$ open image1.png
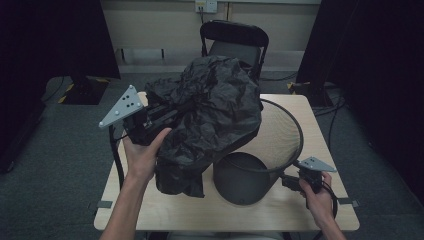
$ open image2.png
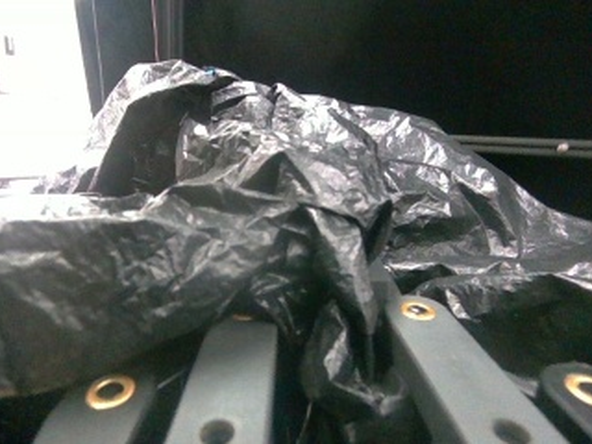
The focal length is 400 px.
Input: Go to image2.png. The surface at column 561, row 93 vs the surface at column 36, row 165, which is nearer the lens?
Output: The surface at column 561, row 93
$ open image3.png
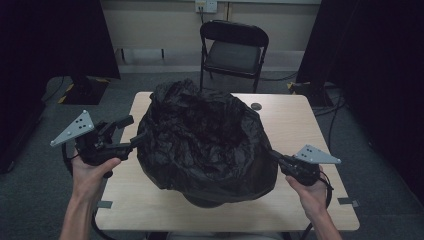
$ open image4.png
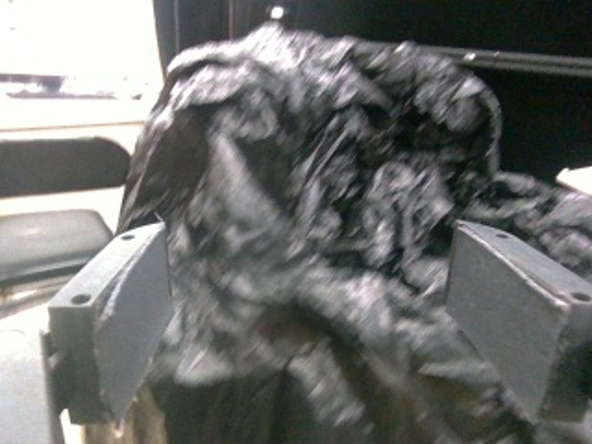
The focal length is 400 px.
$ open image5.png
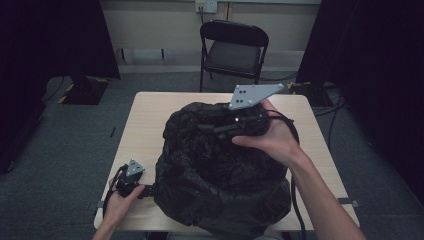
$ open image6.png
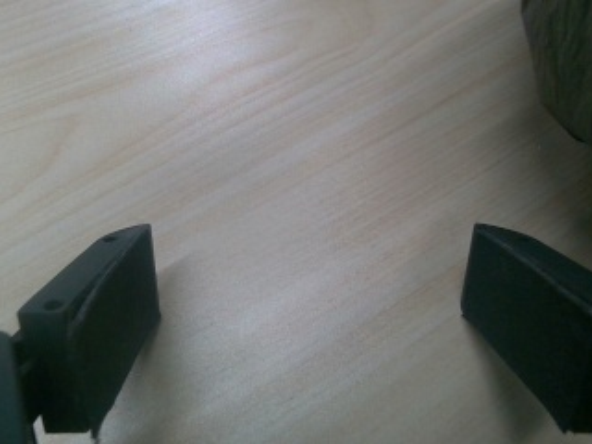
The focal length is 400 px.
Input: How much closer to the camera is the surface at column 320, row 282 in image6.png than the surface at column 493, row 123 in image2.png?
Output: 993 mm
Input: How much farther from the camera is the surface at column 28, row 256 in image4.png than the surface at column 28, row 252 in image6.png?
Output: 920 mm
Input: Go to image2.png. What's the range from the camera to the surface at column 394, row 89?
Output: Approximately 1215 mm
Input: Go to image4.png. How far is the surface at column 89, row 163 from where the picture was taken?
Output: Approximately 1025 mm
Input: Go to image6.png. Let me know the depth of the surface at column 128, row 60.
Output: Approximately 166 mm
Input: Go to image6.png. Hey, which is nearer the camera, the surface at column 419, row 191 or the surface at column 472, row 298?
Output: The surface at column 472, row 298
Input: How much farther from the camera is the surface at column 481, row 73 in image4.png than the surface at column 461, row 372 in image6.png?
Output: 1104 mm
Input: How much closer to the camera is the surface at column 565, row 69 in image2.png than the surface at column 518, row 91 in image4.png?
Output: 163 mm
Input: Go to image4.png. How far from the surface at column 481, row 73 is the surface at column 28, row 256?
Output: Approximately 1400 mm
